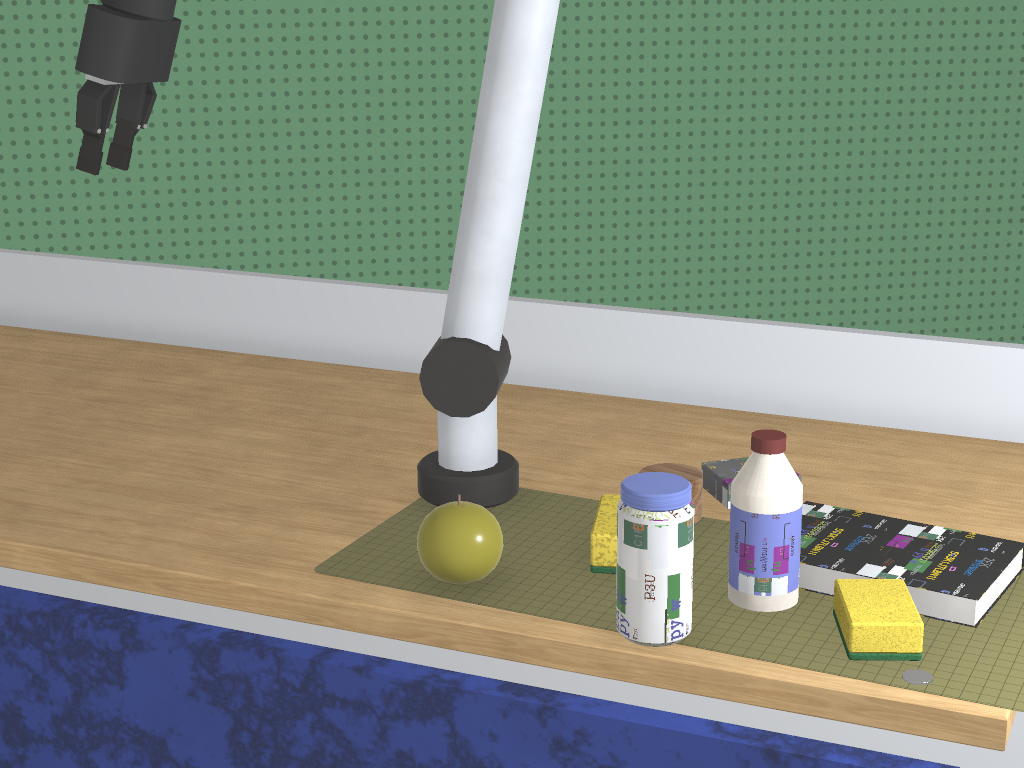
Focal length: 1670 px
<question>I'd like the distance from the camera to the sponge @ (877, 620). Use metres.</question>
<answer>1.36</answer>
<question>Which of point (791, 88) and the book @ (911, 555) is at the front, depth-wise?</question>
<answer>book @ (911, 555)</answer>
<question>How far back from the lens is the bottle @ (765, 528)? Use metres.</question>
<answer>1.44</answer>
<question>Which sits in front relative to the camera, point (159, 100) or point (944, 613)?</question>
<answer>point (944, 613)</answer>
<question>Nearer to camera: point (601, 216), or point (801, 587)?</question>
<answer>point (801, 587)</answer>
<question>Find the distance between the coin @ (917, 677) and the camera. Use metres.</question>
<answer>1.33</answer>
